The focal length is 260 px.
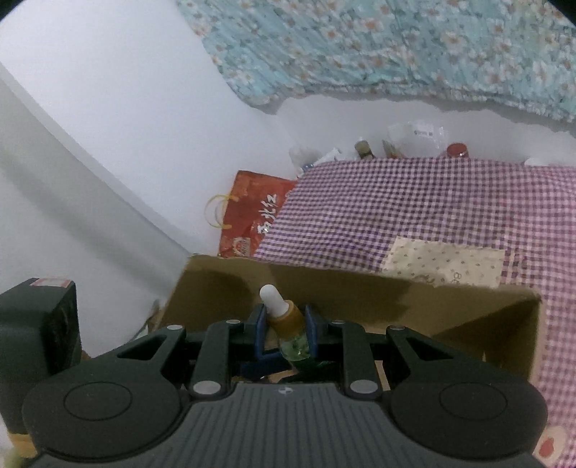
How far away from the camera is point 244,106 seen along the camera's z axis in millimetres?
890

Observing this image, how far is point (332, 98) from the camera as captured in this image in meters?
0.778

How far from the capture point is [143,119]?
646mm

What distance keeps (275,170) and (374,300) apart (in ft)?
3.080

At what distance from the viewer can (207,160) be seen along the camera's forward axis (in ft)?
2.710

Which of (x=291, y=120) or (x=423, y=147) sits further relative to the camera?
(x=291, y=120)

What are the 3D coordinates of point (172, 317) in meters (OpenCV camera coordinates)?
(-0.123, 0.077, 0.266)

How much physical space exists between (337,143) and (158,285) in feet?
3.171

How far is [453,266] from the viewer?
0.221 metres

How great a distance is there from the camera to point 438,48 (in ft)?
1.424

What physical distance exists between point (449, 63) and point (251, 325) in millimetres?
708

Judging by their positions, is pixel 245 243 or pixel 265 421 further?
pixel 245 243

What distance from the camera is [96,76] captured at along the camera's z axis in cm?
50.4

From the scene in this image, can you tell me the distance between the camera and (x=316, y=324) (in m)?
0.100

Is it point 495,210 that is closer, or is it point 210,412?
point 210,412

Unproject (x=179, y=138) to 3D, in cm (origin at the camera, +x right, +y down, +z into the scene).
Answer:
(-33.2, -32.9, 74.5)

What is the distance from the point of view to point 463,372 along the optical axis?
2.18 inches

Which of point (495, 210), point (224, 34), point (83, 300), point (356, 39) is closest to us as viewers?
point (495, 210)

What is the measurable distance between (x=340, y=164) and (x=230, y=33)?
68.3 centimetres

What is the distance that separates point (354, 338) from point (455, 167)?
28.7 centimetres

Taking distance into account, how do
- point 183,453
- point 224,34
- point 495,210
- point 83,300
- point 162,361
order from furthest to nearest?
1. point 83,300
2. point 224,34
3. point 495,210
4. point 162,361
5. point 183,453

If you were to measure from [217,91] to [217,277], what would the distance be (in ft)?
2.559

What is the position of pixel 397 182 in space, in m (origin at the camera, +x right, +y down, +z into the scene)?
(0.138, -0.079, 0.313)
